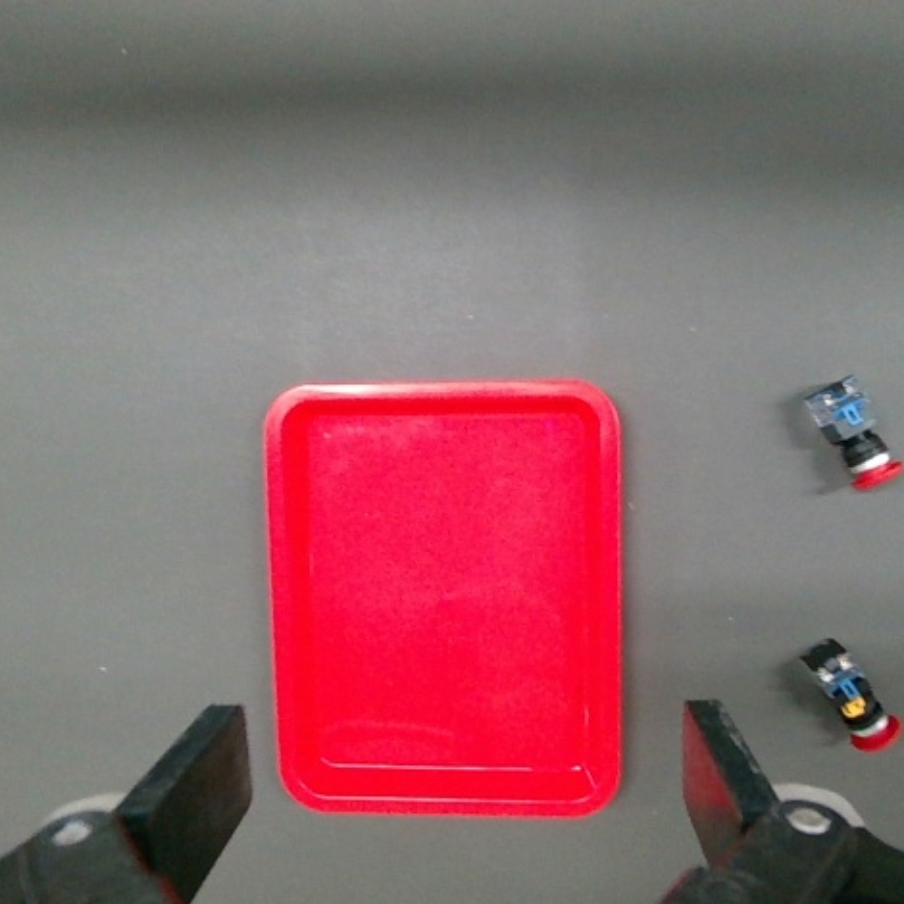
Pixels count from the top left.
how wide the red tray is (centimetres)? Return JSON.
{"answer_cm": 26.5}
Camera distance of the red tray (centimetres)? Return JSON.
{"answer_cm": 58.1}
